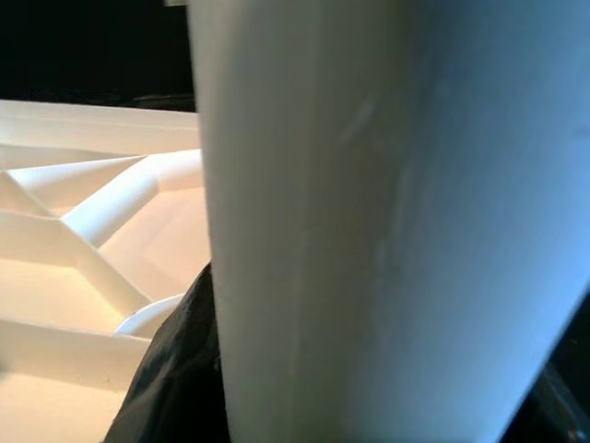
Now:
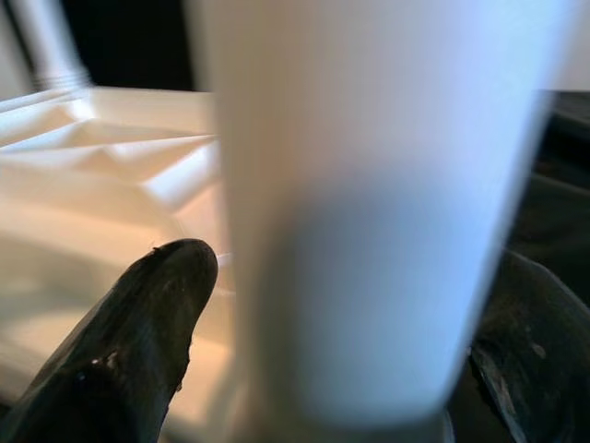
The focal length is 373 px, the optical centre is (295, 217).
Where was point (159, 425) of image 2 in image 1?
out of view
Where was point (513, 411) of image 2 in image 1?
out of view
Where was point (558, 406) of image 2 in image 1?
out of view
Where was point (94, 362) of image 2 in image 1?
on the gripper
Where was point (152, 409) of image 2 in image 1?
on the gripper
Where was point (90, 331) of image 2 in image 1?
on the gripper
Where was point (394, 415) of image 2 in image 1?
out of view
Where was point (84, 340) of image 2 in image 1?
on the gripper
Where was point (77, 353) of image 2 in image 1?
on the gripper
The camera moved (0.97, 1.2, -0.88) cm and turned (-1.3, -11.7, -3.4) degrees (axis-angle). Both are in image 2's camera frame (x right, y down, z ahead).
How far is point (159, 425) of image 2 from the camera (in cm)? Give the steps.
In image 1: out of view, so can't triangulate
Estimated depth ≈ 7.3 cm
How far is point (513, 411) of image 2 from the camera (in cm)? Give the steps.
In image 1: out of view, so can't triangulate
Estimated depth ≈ 7.0 cm
